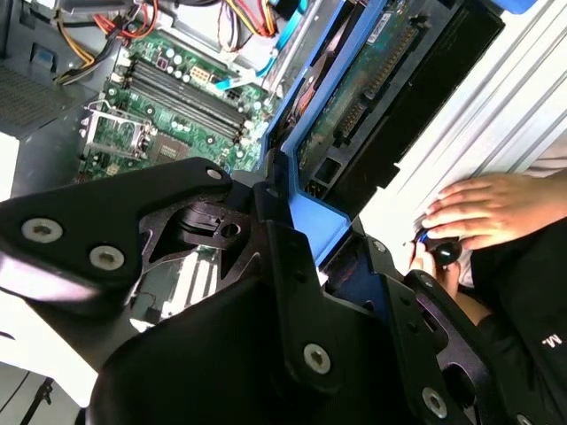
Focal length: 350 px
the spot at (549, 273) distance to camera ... 56.9 cm.
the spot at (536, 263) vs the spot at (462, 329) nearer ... The spot at (462, 329).
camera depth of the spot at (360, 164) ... 13.2 cm.
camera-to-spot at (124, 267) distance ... 6.7 cm.
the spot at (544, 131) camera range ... 44.6 cm.
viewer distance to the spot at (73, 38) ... 36.6 cm.
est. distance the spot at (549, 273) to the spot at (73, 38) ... 74.7 cm.
